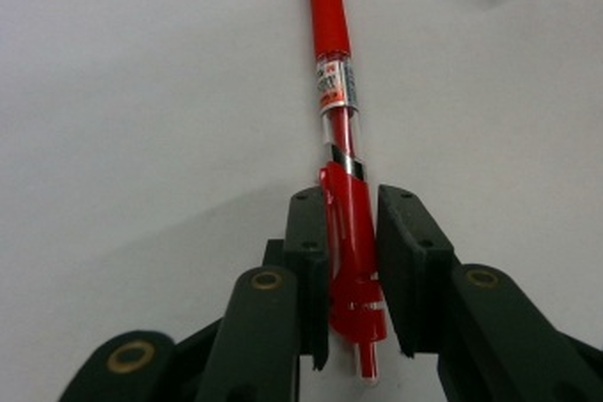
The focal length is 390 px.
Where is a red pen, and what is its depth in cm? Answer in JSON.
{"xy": [357, 312], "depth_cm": 8.7}
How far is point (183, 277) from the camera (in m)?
0.105
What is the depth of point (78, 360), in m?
0.096
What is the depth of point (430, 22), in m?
0.143
